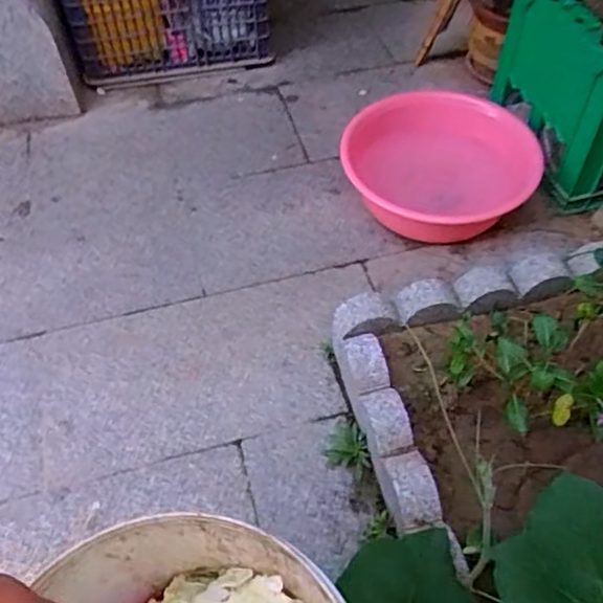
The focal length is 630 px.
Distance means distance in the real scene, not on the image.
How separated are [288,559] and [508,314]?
2.122 ft

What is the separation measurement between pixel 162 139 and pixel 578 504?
1195 millimetres

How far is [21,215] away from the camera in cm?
133.0

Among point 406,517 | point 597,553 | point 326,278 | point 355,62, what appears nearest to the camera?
point 597,553

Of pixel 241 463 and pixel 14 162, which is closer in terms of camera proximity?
pixel 241 463

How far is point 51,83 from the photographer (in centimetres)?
145.2

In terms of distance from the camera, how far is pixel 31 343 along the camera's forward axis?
3.679ft

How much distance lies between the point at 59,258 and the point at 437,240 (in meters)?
0.752

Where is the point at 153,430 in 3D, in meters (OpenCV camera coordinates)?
(-0.237, 0.207, 1.007)

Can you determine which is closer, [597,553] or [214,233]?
[597,553]

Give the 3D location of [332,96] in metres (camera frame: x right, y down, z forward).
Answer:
(0.078, -0.520, 1.602)

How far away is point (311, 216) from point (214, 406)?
18.59 inches

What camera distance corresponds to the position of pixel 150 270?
121.0 cm

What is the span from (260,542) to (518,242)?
93.4 cm

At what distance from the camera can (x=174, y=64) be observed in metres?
1.579

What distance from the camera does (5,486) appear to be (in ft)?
3.120

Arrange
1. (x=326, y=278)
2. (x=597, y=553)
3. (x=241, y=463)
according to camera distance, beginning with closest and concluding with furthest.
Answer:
(x=597, y=553) → (x=241, y=463) → (x=326, y=278)

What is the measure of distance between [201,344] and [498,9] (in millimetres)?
1063

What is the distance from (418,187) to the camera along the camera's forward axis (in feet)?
4.191

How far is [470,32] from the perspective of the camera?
5.174 feet

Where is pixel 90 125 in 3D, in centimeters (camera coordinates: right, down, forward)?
(-50.1, -41.9, 149.8)

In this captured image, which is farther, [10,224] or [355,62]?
[355,62]

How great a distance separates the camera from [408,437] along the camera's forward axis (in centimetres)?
86.4
